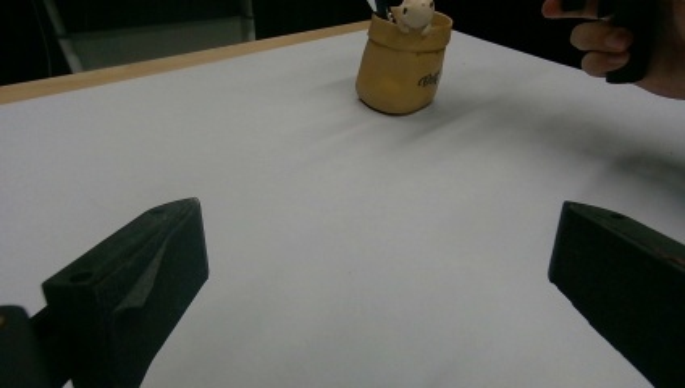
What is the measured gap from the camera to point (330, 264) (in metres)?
0.195

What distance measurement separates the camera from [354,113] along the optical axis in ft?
1.091

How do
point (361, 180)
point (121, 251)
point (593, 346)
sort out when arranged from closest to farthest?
point (121, 251)
point (593, 346)
point (361, 180)

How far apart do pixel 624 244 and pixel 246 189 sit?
206 millimetres

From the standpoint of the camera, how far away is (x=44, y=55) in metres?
1.307

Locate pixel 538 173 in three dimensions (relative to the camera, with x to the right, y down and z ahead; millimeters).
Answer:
(156, -17, 278)

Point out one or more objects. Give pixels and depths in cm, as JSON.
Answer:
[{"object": "cup", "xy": [403, 68], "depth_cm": 30.4}]

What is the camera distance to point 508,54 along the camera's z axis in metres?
0.506

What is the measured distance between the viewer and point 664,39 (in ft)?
0.866

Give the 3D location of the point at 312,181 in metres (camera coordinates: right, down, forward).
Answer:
(-0.022, -0.009, 0.250)

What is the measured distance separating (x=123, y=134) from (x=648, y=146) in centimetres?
46.3

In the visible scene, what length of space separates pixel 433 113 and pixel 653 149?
203mm

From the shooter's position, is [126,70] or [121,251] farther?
[126,70]

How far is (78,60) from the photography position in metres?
1.337

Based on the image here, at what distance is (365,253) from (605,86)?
0.423 meters

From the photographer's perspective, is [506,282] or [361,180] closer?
[506,282]

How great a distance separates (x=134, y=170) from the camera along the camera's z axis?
24.4 cm

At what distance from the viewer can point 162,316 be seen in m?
0.067
